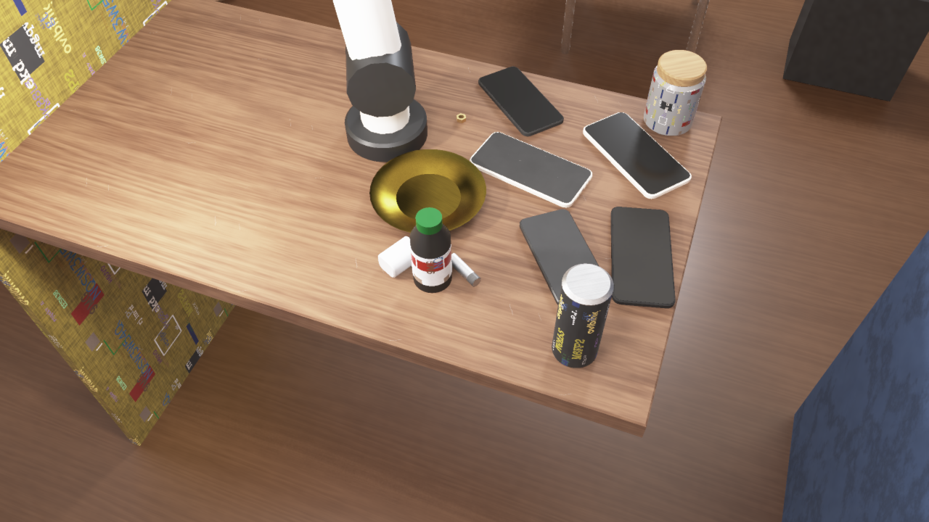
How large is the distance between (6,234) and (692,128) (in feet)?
3.352

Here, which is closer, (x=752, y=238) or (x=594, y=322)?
(x=594, y=322)

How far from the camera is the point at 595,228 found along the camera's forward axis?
100.4 centimetres

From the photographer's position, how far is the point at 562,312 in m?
0.806

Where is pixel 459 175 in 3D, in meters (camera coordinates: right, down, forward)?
(-0.006, -0.118, 1.051)

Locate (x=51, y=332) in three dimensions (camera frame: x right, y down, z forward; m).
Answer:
(-0.689, 0.119, 1.275)

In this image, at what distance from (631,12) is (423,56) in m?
1.572

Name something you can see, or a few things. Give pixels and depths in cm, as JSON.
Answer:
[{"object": "plate", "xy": [427, 188], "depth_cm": 104.4}, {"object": "bottle", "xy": [430, 251], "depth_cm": 87.8}]

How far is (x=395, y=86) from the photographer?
38.85 inches

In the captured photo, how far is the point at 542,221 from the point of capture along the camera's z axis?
3.283 feet

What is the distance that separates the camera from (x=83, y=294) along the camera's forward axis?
1324mm

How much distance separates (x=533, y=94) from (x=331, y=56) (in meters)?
0.336

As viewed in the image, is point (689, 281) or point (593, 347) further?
point (689, 281)

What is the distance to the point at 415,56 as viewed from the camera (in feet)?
4.032

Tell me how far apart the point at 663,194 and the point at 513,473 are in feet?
2.540

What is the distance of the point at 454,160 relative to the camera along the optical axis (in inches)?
41.77

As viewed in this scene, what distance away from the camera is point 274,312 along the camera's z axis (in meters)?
0.941
